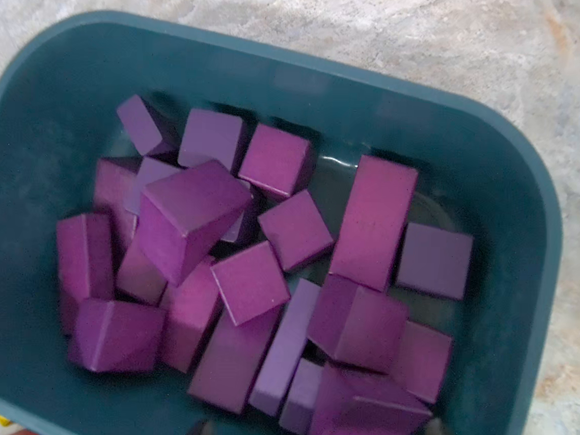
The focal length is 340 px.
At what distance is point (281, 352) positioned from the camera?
0.148 meters

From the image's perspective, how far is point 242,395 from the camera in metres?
0.147

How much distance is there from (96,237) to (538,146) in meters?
0.230

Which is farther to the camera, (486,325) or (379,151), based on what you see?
(379,151)

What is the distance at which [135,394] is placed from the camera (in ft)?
0.506

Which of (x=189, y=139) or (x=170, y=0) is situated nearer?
(x=189, y=139)

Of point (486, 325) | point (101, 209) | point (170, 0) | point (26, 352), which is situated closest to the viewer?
point (486, 325)

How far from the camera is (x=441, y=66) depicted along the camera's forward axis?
191mm

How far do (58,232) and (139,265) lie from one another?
0.144 feet

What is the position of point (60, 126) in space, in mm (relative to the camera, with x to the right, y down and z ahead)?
(-106, -39, 176)

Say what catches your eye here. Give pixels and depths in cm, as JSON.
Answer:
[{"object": "tilted purple brick", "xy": [363, 413], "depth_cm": 11.5}, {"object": "dark teal storage bin", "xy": [19, 202], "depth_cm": 17.0}]

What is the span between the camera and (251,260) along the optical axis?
15.8 cm

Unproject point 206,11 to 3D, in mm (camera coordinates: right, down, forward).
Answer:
(-49, -115, 224)

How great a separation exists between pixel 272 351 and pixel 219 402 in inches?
1.19

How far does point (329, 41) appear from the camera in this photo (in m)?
0.206

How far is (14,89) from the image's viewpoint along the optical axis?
0.511 feet

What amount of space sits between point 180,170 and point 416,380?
0.461 feet

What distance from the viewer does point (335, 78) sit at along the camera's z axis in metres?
0.132
